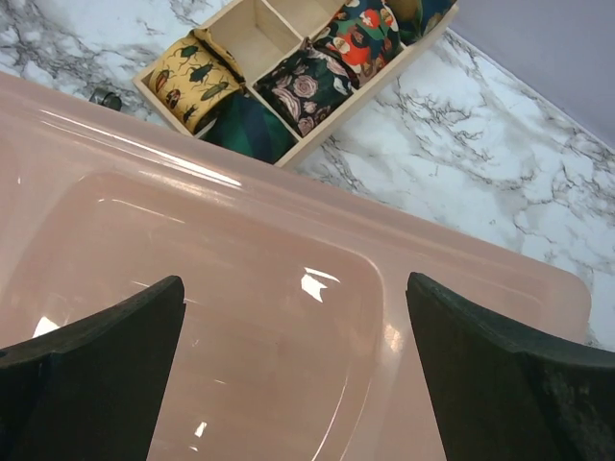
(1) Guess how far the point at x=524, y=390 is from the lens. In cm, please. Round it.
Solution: 7 centimeters
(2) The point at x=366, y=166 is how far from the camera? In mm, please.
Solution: 422 millimeters
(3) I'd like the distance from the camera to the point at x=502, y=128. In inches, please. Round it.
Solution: 17 inches
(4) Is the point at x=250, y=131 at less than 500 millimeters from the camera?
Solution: yes
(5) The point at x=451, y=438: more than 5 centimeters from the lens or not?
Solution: yes
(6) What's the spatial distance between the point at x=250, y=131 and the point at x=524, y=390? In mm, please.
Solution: 310 millimeters
